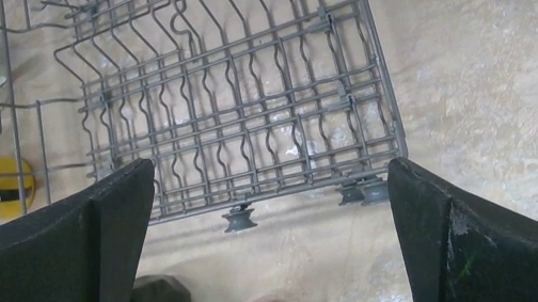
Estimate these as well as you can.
1. Is the rack at pixel 202,75 further left than the gripper is? Yes or no?
yes
2. Measured only along the gripper's pointing direction, how far away from the fingertips is the rack at pixel 202,75?
Along the gripper's pointing direction, the rack at pixel 202,75 lies ahead of the fingertips by 26.1 cm.
